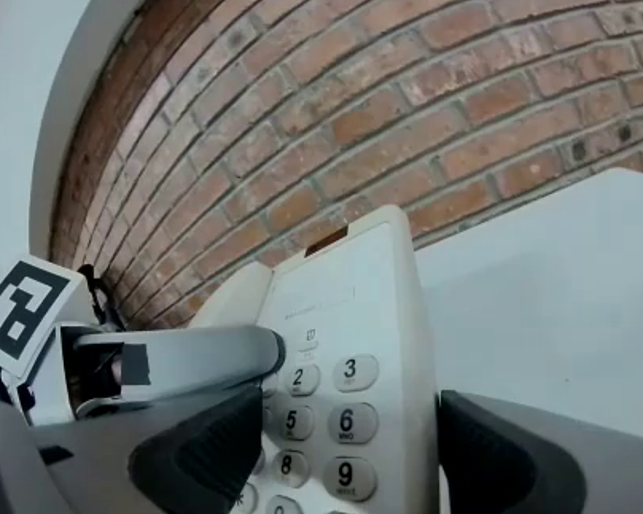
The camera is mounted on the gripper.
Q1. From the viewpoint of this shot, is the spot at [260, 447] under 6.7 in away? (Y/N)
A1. Y

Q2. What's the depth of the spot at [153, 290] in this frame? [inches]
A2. I'd say 26.0 in.

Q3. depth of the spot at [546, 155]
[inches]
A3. It's 10.4 in away.

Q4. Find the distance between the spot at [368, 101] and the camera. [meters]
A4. Looks like 0.317 m.

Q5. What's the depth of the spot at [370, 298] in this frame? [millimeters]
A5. Roughly 96 mm from the viewpoint.

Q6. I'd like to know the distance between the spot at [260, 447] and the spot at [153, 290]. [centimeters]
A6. 75.5 cm

